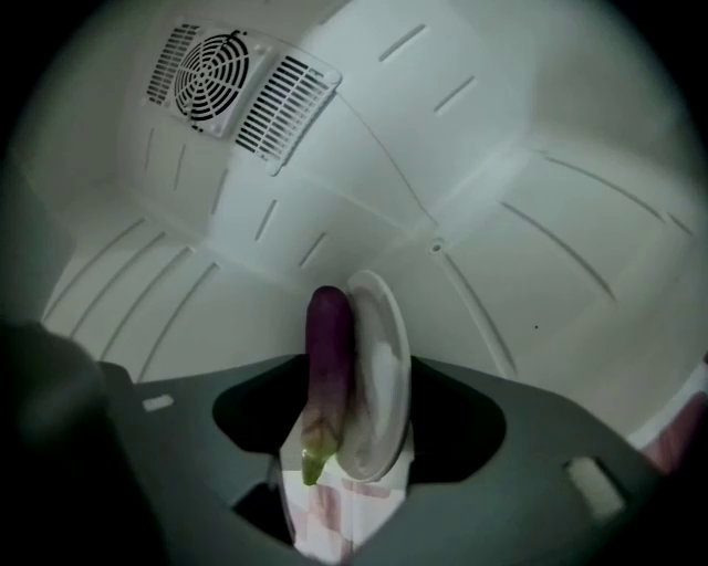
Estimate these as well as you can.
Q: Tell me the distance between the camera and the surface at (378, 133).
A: 11.7 centimeters
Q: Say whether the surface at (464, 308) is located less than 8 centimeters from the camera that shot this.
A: No
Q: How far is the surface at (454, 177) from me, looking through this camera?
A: 13.5 centimeters
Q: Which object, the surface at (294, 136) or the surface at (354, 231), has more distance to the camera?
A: The surface at (354, 231)
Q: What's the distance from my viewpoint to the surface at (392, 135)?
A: 11.7 centimeters
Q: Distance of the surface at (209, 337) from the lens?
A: 13.1 centimeters
